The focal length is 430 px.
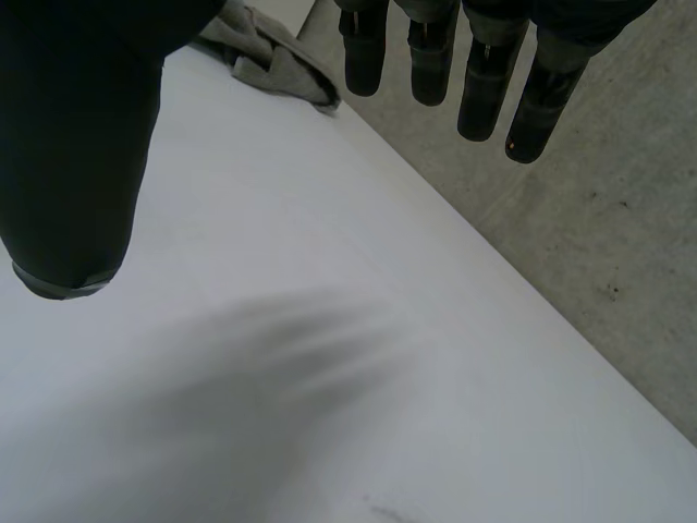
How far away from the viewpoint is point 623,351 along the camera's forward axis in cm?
58.7

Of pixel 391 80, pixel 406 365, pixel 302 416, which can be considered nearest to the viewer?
pixel 302 416

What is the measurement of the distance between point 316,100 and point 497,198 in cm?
32.8

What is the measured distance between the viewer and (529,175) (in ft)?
2.14

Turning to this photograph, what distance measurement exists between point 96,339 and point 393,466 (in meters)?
0.17

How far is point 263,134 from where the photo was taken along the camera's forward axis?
47.9 centimetres

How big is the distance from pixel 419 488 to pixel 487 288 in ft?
1.09

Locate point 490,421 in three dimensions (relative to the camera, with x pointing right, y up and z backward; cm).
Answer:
(10.9, -12.2, -32.0)

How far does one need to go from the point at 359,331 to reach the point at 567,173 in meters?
0.47

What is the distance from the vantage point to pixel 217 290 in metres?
0.26

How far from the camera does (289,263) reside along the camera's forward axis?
0.32 meters

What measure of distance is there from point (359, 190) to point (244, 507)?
396 mm

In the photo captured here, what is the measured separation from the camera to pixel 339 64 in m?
0.87

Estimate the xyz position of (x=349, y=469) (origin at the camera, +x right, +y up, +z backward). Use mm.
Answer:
(2, -109, -220)

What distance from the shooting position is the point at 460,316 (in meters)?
0.42

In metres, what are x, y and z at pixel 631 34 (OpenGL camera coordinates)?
(0.379, 0.296, -0.563)

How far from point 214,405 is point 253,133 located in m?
0.33

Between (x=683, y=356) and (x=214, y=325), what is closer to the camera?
(x=214, y=325)

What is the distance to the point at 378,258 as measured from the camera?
1.355 ft

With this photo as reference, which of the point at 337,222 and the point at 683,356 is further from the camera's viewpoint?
the point at 683,356

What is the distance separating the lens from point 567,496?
1.006 feet

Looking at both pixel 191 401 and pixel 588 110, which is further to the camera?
pixel 588 110

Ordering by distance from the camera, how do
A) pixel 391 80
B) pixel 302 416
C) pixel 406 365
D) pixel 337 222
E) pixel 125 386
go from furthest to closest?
pixel 391 80
pixel 337 222
pixel 406 365
pixel 302 416
pixel 125 386
